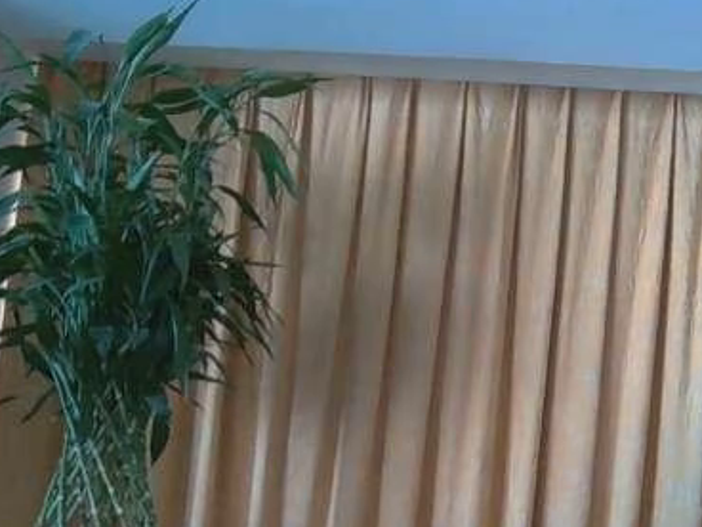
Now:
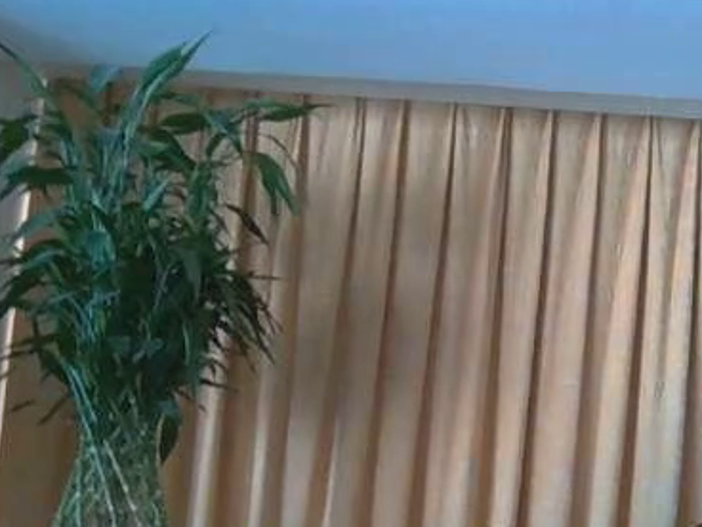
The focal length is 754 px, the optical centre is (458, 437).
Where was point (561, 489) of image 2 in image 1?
[579, 491]
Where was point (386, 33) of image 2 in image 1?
[391, 1]
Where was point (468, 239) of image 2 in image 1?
[480, 225]
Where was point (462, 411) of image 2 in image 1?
[474, 408]
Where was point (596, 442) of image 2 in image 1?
[616, 440]
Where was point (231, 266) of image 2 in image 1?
[225, 252]
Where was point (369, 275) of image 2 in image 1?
[375, 264]
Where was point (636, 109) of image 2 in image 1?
[659, 85]
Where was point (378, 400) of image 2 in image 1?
[385, 396]
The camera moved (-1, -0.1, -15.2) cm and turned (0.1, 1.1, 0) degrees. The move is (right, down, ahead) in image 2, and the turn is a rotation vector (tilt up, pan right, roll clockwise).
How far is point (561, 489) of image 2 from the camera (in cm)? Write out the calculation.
Same point in image 1: (579, 491)
Lens distortion: small
Corrected for the turn = (579, 491) rotated by (-0.1, -1.1, 0) degrees = (564, 492)
Parallax in x = 564 − 561 = 3 px, too small to triangulate
Depth by eye ≈ 256.9 cm
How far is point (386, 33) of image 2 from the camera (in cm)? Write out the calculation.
Same point in image 1: (391, 1)
Lens distortion: small
Corrected for the turn = (391, 1) rotated by (-0.1, -1.1, 0) degrees = (376, 2)
Parallax in y = 2 − 33 = -31 px
Pixels from centre = 2 − 437 = -435 px
Depth = (focal length × move down − pixels from centre × move ahead) ÷ parallax = (754 × (-0.1) − (-435) × (-15.2)) ÷ (-31) = (-75.4 − 6612) ÷ (-31) = -6687.4 ÷ (-31) = 215.7 cm
